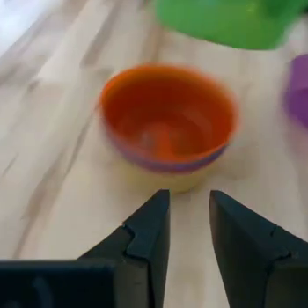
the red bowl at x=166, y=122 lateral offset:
8 mm to the left
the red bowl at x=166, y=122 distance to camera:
316 mm
